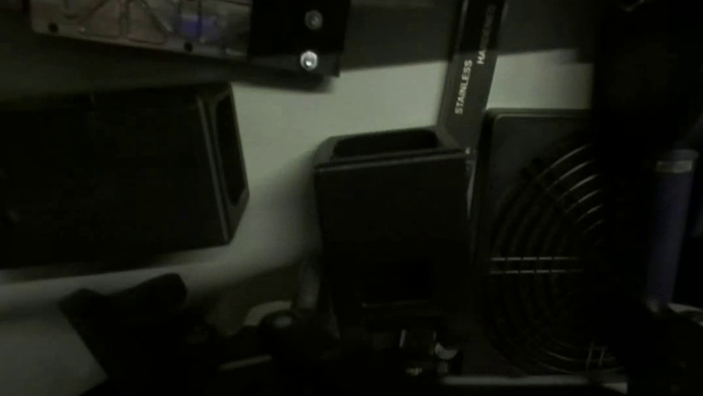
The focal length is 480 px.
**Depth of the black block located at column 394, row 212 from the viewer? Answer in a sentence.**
The depth is 143 mm.

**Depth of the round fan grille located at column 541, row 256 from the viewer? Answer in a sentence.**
The depth is 196 mm.

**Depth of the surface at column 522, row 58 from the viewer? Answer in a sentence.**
The depth is 177 mm.

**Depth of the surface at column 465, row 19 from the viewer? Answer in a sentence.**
The depth is 168 mm.

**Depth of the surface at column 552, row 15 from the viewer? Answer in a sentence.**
The depth is 172 mm.

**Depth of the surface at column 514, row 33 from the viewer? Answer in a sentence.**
The depth is 173 mm.

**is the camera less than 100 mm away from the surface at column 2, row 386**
No

